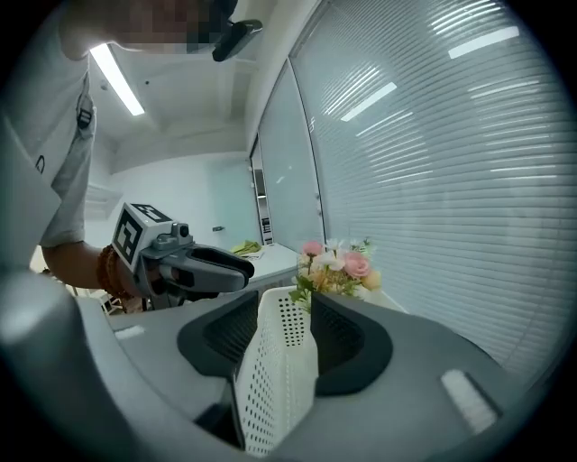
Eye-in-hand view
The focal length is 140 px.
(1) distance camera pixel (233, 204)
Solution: 8.7 ft
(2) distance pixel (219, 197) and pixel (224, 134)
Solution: 4.7 ft
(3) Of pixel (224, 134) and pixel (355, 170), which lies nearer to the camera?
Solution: pixel (355, 170)
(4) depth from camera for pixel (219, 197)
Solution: 8.3 ft
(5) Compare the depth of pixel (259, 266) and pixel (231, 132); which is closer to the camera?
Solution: pixel (259, 266)
